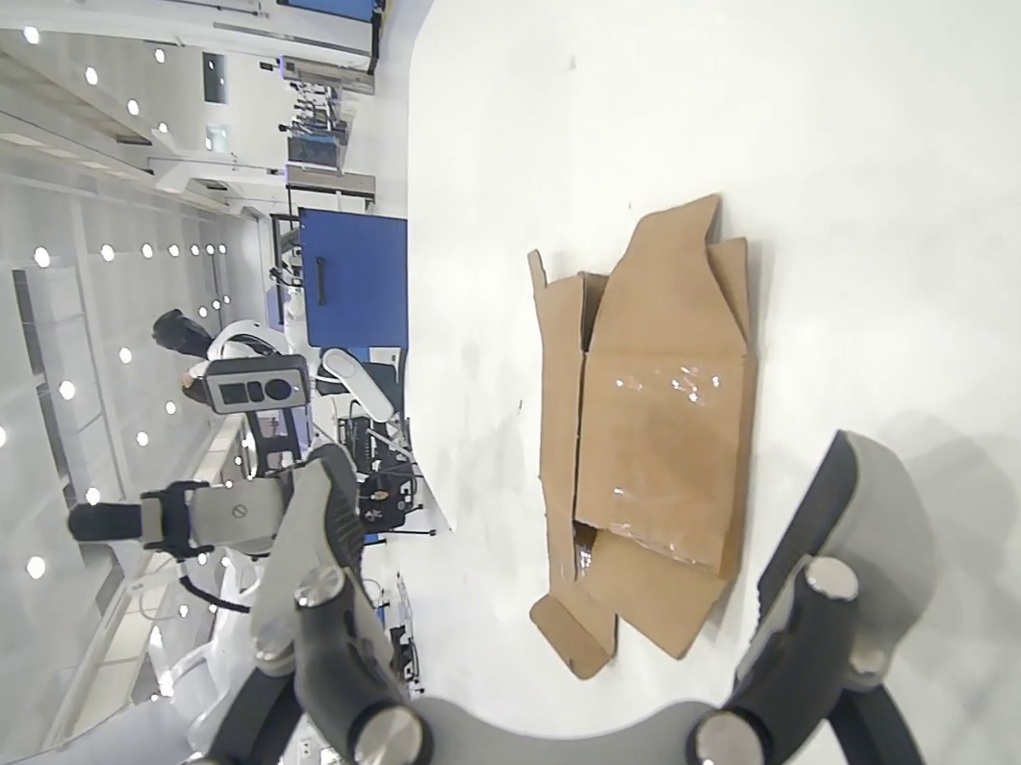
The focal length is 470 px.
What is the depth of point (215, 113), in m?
5.247
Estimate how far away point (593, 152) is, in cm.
23.1
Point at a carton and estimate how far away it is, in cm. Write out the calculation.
Location: (649, 354)
Edge pixels: (641, 219), (644, 634)
Span in pixels = √((644 − 641)² + (634 − 219)²) = 415 px
Physical span ≈ 17.3 cm
Distance = focal length × physical span / span in pixels = 470 × 17.3 / 415 = 19.6 cm
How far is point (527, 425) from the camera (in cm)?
32.2
